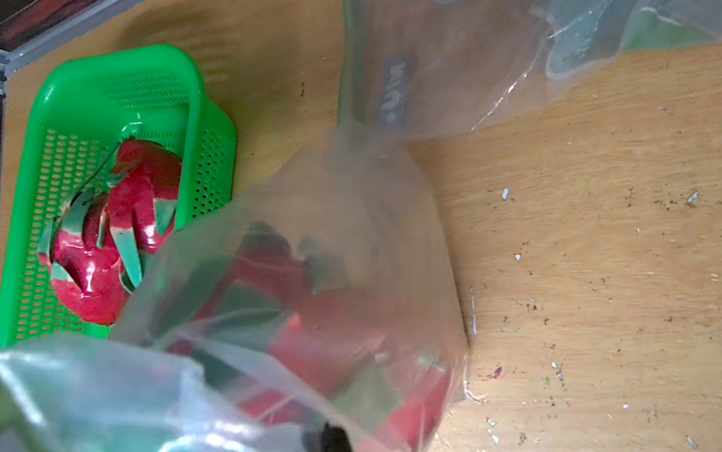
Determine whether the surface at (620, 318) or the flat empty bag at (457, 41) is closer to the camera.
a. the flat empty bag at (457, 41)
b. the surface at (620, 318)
b. the surface at (620, 318)
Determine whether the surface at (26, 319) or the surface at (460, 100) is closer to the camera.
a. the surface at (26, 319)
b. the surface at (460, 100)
b. the surface at (460, 100)
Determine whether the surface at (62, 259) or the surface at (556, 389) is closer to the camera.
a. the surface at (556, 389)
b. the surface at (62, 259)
a. the surface at (556, 389)
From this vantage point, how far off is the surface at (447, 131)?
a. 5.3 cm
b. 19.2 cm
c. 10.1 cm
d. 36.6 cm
d. 36.6 cm
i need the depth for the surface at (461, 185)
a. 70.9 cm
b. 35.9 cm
b. 35.9 cm
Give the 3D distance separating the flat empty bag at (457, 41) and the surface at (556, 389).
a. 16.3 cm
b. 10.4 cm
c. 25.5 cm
c. 25.5 cm
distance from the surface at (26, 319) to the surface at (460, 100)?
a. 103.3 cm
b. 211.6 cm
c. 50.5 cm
c. 50.5 cm
